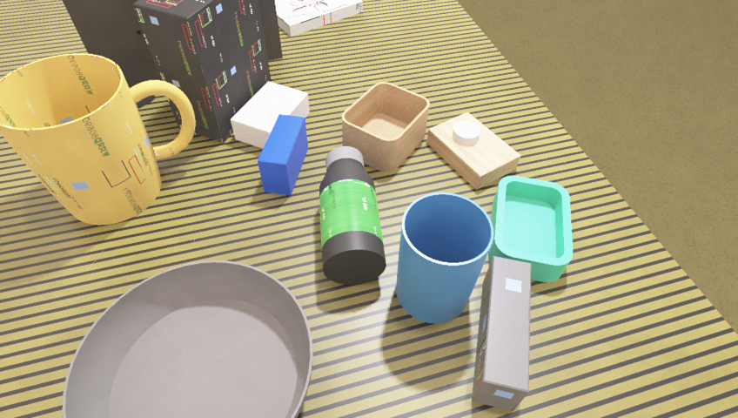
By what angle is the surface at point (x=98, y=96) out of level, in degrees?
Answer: 88°
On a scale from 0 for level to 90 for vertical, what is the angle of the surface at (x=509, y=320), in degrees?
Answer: 0°
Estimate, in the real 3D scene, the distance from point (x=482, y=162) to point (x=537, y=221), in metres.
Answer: 0.065 meters
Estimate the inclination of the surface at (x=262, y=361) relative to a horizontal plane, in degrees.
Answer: 0°
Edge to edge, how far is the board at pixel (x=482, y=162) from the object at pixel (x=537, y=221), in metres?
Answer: 0.015 meters
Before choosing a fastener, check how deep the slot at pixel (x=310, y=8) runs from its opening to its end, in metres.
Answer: 0.004 meters
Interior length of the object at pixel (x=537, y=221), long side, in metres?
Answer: 0.067 meters
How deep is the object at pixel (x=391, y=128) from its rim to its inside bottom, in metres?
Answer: 0.033 meters
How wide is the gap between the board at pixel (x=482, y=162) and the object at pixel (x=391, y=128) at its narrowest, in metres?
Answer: 0.005 meters
